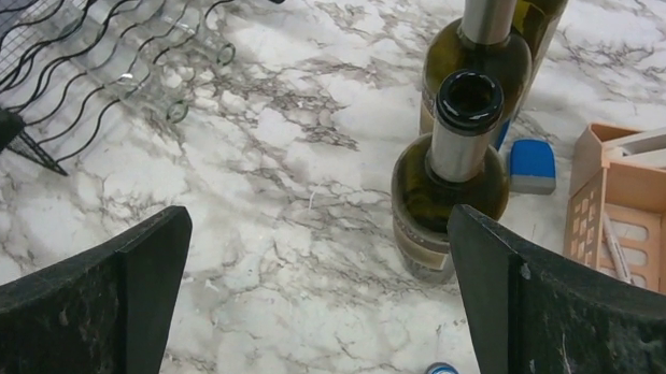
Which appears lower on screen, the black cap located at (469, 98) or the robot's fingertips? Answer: The robot's fingertips are lower in the photo.
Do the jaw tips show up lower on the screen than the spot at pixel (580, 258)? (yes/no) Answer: No.
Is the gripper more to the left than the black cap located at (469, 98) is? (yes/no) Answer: yes
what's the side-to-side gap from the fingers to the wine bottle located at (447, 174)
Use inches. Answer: Roughly 2.5 in right.
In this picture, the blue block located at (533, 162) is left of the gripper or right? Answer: My answer: right.
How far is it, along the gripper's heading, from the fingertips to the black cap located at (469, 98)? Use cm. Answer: 6.5 cm more.
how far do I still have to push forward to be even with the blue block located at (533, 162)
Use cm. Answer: Around 20.9 cm forward.
